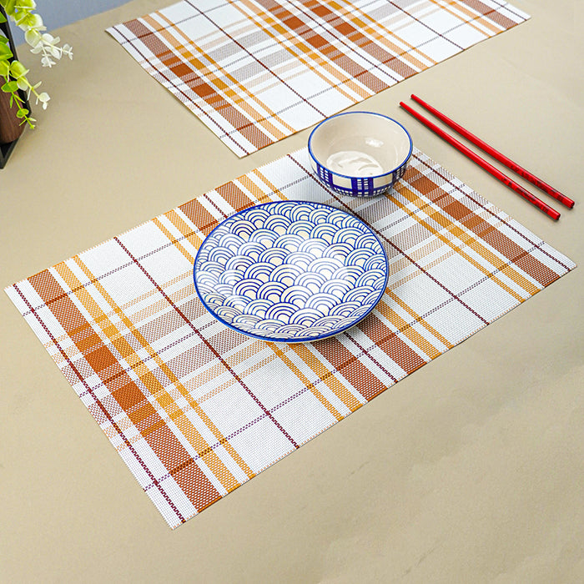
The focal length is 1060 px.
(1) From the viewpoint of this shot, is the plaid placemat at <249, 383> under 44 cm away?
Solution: no
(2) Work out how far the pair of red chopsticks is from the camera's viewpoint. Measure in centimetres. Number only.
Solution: 108.5
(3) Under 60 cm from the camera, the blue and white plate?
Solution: no
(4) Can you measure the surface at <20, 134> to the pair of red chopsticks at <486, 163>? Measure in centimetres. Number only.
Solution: 49.6
